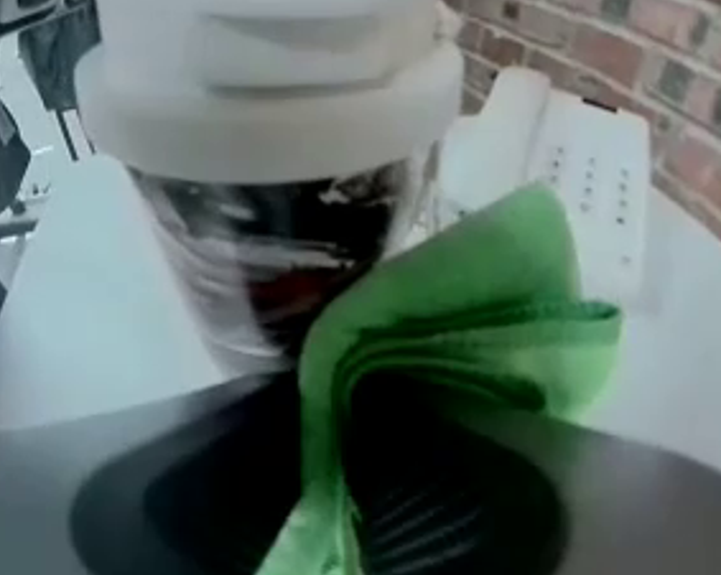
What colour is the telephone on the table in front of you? The telephone is white.
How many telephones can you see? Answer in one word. One
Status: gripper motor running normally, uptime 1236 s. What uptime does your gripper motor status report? 1236 s
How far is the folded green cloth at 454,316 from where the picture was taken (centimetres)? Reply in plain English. 11.2 centimetres from the camera.
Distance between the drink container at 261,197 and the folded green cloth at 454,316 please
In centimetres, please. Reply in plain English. Best guess: 7.0 centimetres.
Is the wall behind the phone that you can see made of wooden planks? No, the wall behind the phone is made of bricks.
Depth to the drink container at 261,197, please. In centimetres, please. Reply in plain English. Roughly 6.3 centimetres.
